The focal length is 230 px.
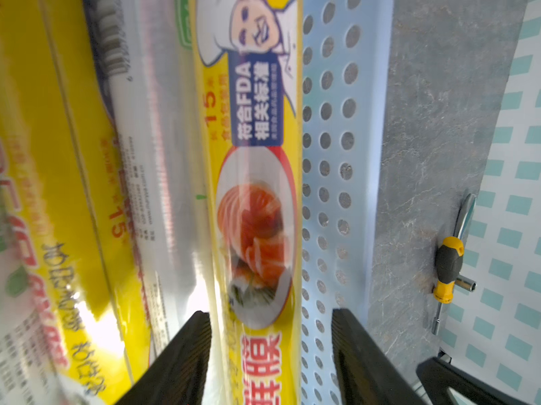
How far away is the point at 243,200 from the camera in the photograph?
84 millimetres

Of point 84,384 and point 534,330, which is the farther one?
point 534,330

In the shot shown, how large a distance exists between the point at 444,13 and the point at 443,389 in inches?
13.47

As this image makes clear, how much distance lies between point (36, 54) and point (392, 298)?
0.39 metres

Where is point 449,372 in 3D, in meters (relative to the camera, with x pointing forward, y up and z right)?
(0.132, -0.090, 0.101)

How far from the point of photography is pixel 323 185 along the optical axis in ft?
0.44

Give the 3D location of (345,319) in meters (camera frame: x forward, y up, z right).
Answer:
(0.086, -0.041, 0.028)

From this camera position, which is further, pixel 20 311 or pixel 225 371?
pixel 225 371

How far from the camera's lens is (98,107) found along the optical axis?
88 mm

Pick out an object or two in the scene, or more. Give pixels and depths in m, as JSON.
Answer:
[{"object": "yellow roll", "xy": [255, 210], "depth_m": 0.085}, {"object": "perforated wall", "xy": [332, 140], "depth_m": 0.126}]

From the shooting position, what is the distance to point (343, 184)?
0.12 m

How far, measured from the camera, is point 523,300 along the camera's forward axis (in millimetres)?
422

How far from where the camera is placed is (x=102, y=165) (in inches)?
3.62

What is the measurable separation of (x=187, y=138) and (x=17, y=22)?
2.32 inches

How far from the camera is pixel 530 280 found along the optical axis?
415mm

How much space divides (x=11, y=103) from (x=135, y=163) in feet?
0.13

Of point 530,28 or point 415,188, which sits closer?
point 415,188

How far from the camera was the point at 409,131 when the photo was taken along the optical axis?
0.27 m
